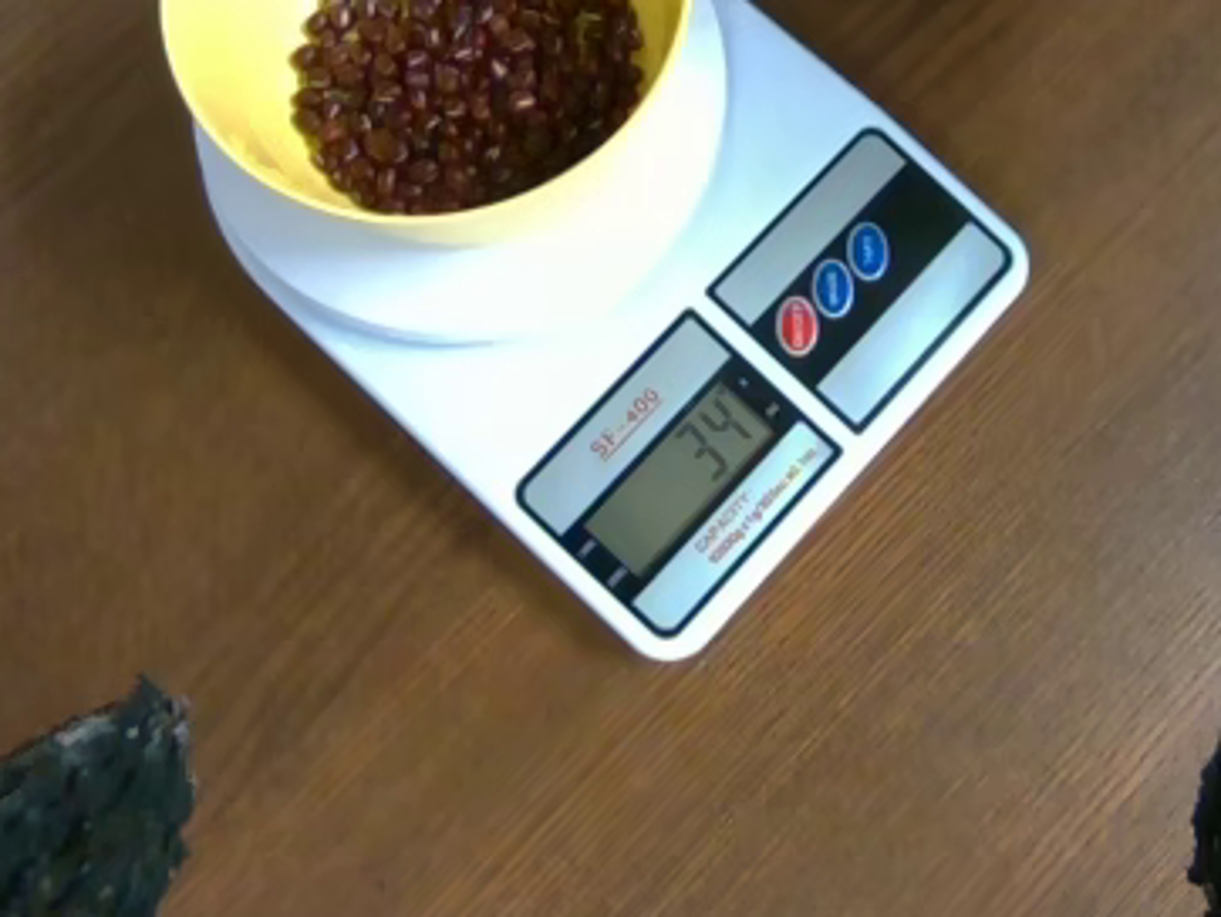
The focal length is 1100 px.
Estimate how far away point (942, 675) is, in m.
0.291
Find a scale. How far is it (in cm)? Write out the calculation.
Pixel: (659, 369)
Edges: (413, 433), (778, 31)
Span in pixels = sqrt((778 - 413)**2 + (433 - 31)**2) = 543 px
True span ~ 15.0 cm
Depth = focal length * true span / span in pixels = 1100 * 15.0 / 543 = 30.4 cm
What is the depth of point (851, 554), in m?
0.299
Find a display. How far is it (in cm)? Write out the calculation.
Pixel: (713, 446)
Edges: (612, 549), (746, 407)
Span in pixels = sqrt((746 - 612)**2 + (549 - 407)**2) = 195 px
True span ~ 5.1 cm
Depth = focal length * true span / span in pixels = 1100 * 5.1 / 195 = 28.8 cm
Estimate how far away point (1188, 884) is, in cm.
27.9
